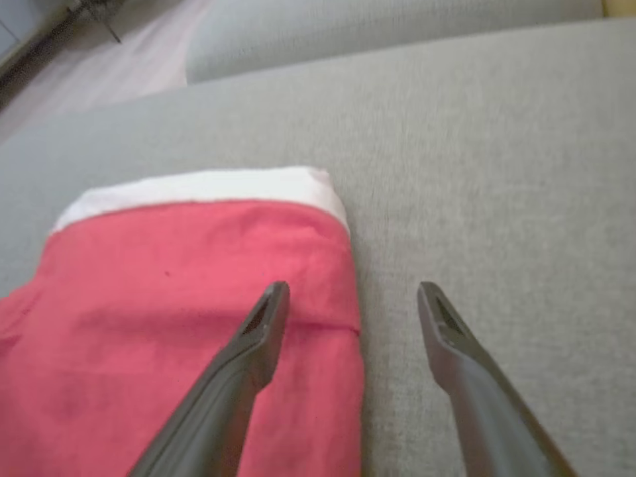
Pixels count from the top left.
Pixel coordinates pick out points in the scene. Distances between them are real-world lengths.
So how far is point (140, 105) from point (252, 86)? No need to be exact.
5 inches
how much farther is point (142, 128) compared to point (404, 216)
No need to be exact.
6 inches
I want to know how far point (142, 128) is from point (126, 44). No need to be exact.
72 inches
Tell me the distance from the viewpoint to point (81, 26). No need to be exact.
89 inches
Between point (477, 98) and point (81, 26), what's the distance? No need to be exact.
113 inches
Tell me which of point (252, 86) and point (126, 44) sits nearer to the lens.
point (252, 86)
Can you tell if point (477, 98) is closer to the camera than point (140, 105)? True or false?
true
